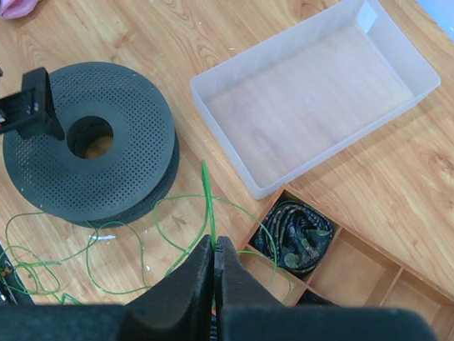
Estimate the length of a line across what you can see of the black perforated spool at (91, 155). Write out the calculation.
True size ≈ 19.4 cm
Opposite edges: (48, 213), (148, 81)
Size in pixels = √((148 − 48)² + (213 − 81)²) = 166 px
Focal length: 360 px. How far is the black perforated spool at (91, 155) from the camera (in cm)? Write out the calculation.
Depth = focal length × true size ÷ size in pixels = 360 × 19.4 ÷ 166 = 42.1 cm
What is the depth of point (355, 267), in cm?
46.2
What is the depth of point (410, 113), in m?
0.519
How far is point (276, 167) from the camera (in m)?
0.490
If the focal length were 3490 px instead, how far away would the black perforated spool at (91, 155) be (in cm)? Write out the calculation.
Depth = focal length × true size ÷ size in pixels = 3490 × 19.4 ÷ 166 = 407.9 cm
